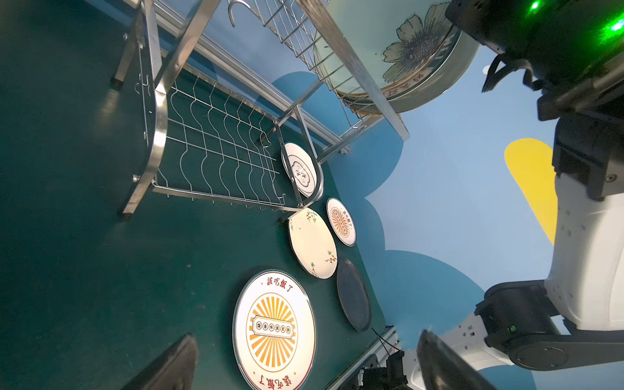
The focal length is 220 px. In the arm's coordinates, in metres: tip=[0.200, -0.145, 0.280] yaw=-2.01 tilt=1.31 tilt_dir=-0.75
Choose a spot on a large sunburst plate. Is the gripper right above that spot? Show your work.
Large sunburst plate: pixel (274, 329)
Spot straight below the gripper: (120, 375)
Offset right in the image ≈ 0.200 m
Offset up in the image ≈ 0.074 m
Image right, in the arm's axes = (cos(yaw), sin(yaw)) = (cos(-2.01), sin(-2.01)) = (-0.425, -0.905)
Image up, in the arm's axes = (-sin(yaw), cos(yaw)) = (0.905, -0.425)
Move = offset right × image right + offset up × image up = 0.200 × (-0.425, -0.905) + 0.074 × (0.905, -0.425) = (-0.018, -0.212) m
New position = tip + move = (0.200, -0.145) + (-0.018, -0.212) = (0.182, -0.357) m
Length of the move = √((-0.018)² + (-0.212)²) = 0.213 m
Lined up (within 0.02 m)? 0.213 ≥ 0.02, so no
